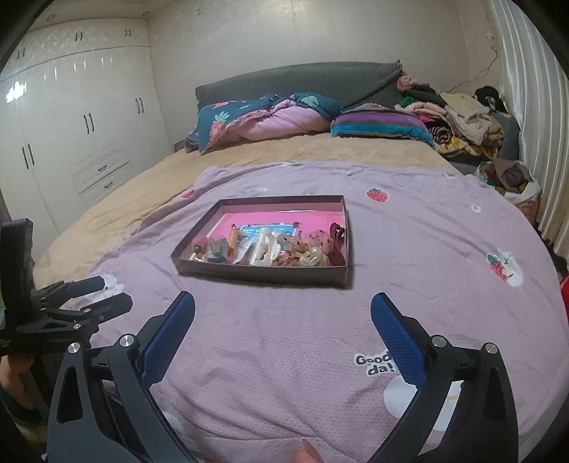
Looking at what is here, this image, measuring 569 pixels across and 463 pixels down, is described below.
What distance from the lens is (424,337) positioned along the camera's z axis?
0.07m

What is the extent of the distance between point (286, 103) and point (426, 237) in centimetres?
132.4

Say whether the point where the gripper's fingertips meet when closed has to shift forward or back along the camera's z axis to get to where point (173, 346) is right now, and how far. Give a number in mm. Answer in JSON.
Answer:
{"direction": "back", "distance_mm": 50}

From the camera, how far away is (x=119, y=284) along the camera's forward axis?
365 millimetres

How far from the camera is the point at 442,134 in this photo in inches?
45.07

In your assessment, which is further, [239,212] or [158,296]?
[239,212]

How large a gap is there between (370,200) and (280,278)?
0.31m

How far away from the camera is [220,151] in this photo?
133.0 cm

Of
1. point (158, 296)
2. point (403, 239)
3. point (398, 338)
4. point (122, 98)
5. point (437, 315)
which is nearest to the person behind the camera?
point (398, 338)

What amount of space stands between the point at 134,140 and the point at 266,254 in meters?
2.69

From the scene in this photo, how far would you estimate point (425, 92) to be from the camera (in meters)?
1.24

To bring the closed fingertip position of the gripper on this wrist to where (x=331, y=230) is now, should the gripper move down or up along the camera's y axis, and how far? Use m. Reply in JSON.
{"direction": "up", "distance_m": 0.042}

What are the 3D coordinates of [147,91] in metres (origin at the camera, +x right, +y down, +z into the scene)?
(-1.761, -1.852, 1.982)

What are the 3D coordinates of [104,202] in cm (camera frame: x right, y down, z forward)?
(-103.8, -18.6, 95.2)

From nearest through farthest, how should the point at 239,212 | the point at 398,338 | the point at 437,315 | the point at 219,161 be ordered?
the point at 398,338
the point at 437,315
the point at 239,212
the point at 219,161

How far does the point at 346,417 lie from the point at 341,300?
0.16 m

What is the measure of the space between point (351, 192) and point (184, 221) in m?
0.44

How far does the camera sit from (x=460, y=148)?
1.13 meters

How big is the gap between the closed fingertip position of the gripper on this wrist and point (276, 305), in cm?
17.3

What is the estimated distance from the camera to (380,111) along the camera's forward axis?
1.06 metres

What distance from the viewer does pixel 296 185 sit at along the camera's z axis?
0.60 metres

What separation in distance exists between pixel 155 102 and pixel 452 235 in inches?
128.11

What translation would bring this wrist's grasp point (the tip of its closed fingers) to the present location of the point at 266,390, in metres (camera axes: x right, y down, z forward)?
(-0.019, 0.132, 0.062)

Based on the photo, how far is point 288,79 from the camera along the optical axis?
1.74 metres

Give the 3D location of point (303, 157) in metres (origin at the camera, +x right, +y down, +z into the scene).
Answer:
(0.086, -0.317, 0.872)

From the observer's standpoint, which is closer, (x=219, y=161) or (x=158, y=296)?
(x=158, y=296)

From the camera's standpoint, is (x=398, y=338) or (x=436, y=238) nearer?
(x=398, y=338)
